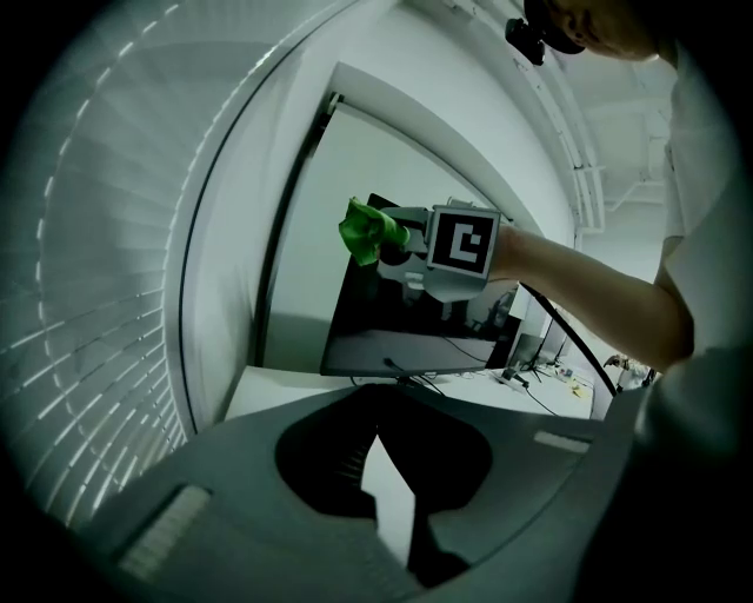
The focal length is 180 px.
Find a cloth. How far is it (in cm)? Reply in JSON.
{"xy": [367, 232], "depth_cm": 20.7}
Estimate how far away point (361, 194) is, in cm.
60.6
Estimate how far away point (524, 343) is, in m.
1.00
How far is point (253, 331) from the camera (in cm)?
61.9
